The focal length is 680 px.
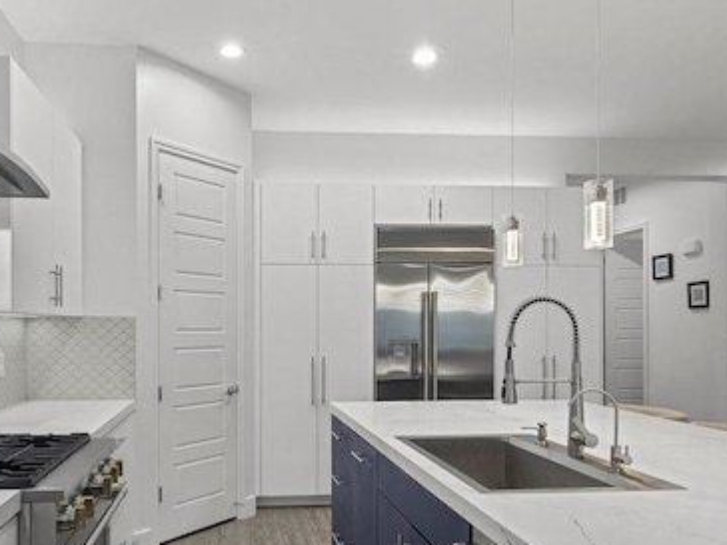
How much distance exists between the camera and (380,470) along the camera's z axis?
245cm

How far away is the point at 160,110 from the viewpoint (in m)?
3.89

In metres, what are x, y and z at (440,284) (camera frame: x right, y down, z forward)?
(0.54, 0.10, 5.18)

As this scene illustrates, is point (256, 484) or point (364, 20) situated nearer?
point (364, 20)

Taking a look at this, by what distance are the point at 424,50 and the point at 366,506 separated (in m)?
2.68

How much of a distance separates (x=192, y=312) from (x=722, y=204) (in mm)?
4762

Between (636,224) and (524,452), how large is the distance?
16.3 feet

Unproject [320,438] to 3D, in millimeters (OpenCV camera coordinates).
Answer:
(-316, 1205, 4890)

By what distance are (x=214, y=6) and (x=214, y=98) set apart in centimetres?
101

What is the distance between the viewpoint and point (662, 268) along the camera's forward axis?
6.66 meters

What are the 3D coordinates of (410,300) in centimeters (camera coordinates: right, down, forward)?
(33, 21, 512)

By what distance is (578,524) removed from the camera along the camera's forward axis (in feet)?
4.47

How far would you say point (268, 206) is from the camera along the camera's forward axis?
4923mm

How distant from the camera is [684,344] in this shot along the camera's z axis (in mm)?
6455

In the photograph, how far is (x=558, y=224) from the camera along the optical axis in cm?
548

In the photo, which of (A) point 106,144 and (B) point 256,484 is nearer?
(A) point 106,144

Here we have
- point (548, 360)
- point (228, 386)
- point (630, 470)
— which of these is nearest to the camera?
point (630, 470)

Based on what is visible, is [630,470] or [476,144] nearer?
[630,470]

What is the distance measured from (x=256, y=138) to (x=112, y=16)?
2240 mm

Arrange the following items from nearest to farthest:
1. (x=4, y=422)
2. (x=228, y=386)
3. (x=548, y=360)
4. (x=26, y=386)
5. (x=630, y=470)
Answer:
(x=630, y=470) < (x=4, y=422) < (x=26, y=386) < (x=228, y=386) < (x=548, y=360)

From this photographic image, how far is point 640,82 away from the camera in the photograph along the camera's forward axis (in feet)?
16.1

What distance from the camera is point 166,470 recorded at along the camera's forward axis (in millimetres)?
3731

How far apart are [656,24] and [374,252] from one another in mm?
2156
